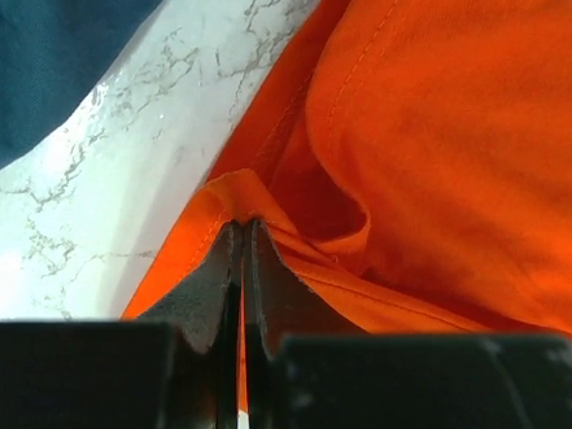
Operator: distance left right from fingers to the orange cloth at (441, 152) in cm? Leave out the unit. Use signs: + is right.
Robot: 6.8
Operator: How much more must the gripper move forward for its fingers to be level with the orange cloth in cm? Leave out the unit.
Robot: 3.5
